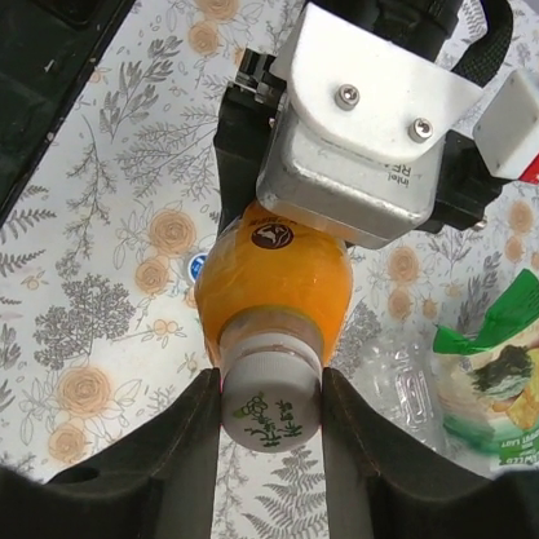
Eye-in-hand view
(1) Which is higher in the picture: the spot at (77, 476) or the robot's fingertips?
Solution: the robot's fingertips
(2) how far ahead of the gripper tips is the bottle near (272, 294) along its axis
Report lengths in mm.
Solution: roughly 27 mm
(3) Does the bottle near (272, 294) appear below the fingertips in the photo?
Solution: no
